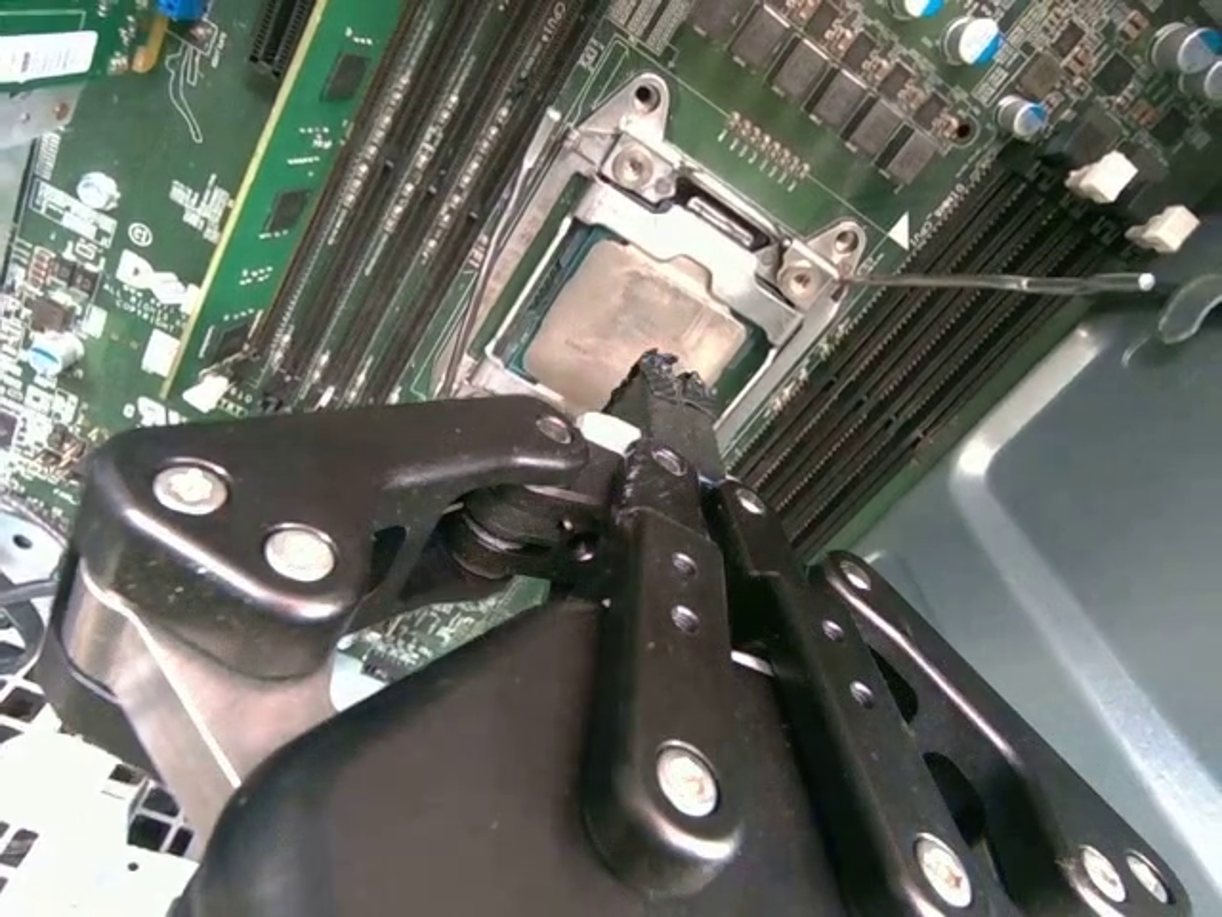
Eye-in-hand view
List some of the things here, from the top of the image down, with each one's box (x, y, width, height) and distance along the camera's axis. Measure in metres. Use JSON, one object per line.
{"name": "green computer motherboard", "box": [0, 0, 1222, 556], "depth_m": 0.137}
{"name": "black RAM slot", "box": [349, 0, 260, 403], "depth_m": 0.154}
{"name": "green RAM module", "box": [170, 0, 233, 390], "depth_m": 0.133}
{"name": "cylindrical capacitor", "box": [943, 17, 59, 48], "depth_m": 0.146}
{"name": "cylindrical capacitor", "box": [1151, 23, 71, 52], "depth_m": 0.148}
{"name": "cylindrical capacitor", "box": [997, 96, 51, 45], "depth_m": 0.154}
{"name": "white plastic connector", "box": [1065, 151, 73, 53], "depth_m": 0.150}
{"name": "black RAM slot", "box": [735, 160, 393, 396], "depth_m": 0.193}
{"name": "cylindrical capacitor", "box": [76, 172, 44, 40], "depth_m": 0.167}
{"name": "white plastic connector", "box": [1127, 204, 72, 50], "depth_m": 0.156}
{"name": "cylindrical capacitor", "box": [27, 332, 57, 44], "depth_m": 0.181}
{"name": "white plastic connector", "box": [181, 374, 50, 39], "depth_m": 0.173}

